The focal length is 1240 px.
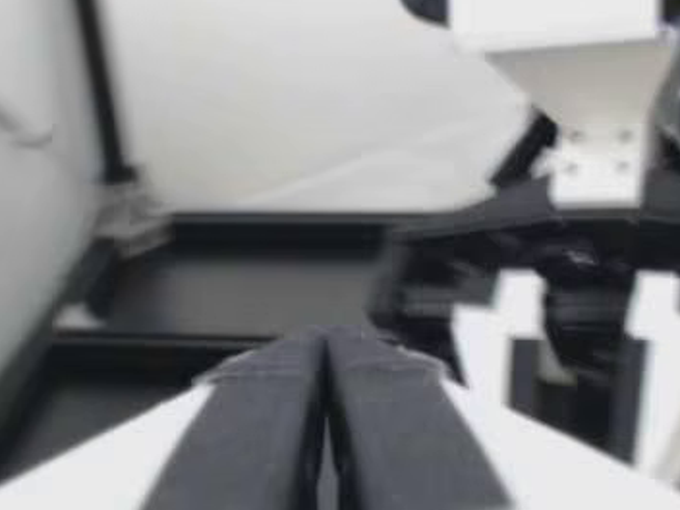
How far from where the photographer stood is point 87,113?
79.3 centimetres

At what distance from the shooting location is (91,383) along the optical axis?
2.392ft

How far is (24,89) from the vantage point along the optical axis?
0.718 m

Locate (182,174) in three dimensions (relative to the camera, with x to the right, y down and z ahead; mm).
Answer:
(-112, -57, 882)

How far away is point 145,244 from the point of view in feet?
2.658

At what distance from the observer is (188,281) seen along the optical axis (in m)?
0.782

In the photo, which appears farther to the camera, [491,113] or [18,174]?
[491,113]

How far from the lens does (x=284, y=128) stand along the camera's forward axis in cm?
87.1

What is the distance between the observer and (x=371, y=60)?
85.0 centimetres

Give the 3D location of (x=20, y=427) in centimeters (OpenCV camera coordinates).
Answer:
(-18.0, 9.7, 69.1)

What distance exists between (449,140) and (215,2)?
191mm

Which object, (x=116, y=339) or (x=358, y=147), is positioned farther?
(x=358, y=147)

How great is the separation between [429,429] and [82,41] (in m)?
0.726

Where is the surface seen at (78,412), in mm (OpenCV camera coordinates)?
(-151, 91, 707)

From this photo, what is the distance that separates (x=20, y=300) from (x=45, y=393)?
0.056 m

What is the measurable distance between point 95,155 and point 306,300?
0.565 ft

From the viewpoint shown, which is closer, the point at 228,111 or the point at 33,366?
the point at 33,366

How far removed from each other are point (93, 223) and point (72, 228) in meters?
0.028

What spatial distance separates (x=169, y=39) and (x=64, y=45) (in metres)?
0.091

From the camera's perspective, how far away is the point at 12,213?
2.325 feet

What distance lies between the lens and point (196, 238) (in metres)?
0.818
